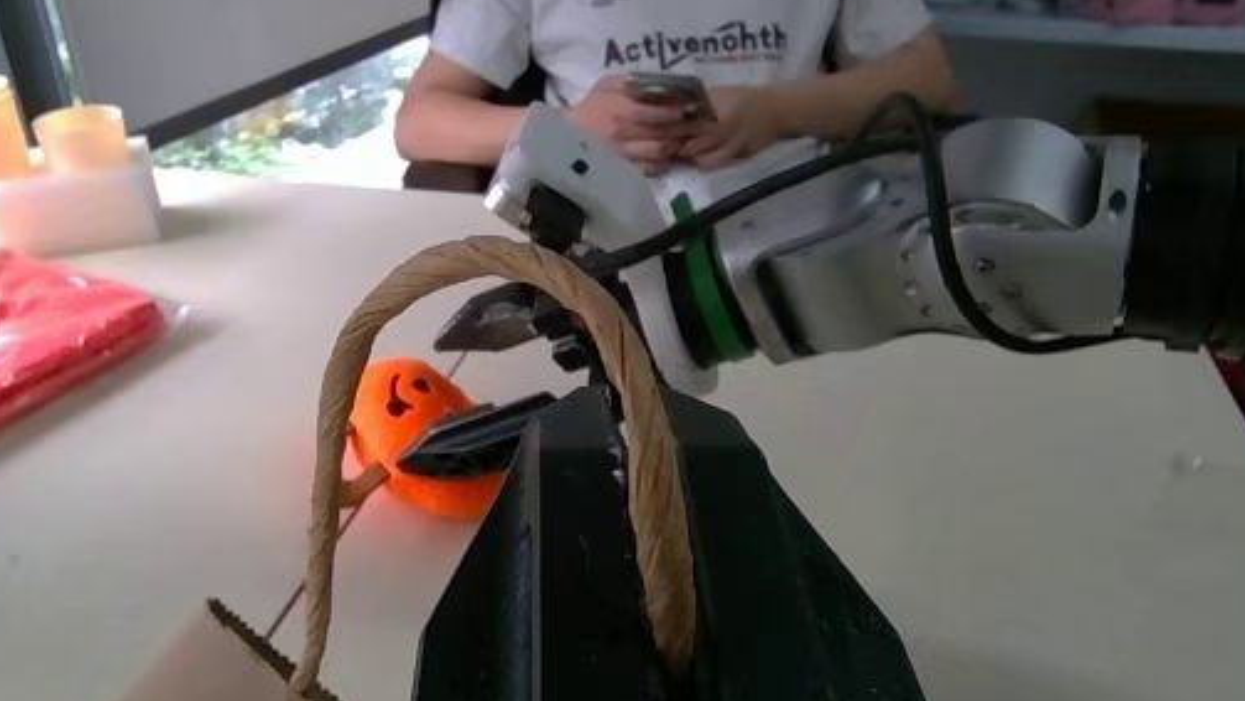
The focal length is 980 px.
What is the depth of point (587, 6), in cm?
107.0
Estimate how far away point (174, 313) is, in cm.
59.9
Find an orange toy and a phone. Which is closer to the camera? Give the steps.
Orange toy: at (402, 395), depth ≈ 41.4 cm
Phone: at (681, 95), depth ≈ 92.0 cm
Comparison: 41.4 < 92.0
Answer: orange toy
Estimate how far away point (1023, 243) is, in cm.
27.7
